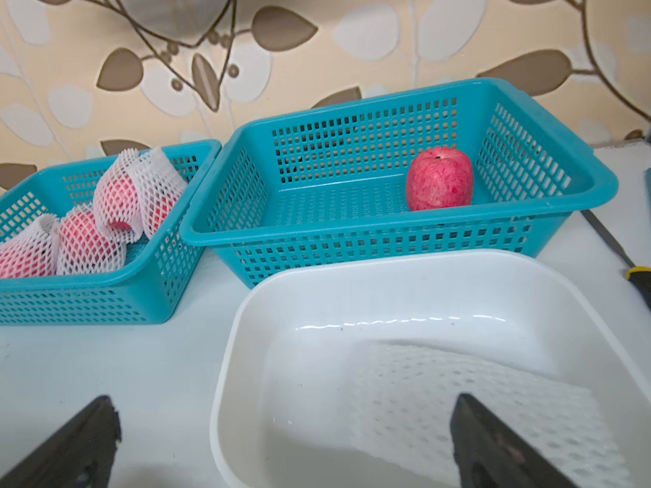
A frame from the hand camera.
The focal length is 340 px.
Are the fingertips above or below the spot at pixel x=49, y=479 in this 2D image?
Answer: In the 2D image, the fingertips are above the spot at pixel x=49, y=479.
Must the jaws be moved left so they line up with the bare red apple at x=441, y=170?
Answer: nope
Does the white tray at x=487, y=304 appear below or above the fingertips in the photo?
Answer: In the photo, the white tray at x=487, y=304 is above the fingertips.
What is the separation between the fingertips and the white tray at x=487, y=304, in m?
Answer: The gap is 0.254 meters.
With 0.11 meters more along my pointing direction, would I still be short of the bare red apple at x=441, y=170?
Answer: yep
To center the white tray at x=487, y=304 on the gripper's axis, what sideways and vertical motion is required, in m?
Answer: It's 0.174 meters to the right and 0.092 meters down.
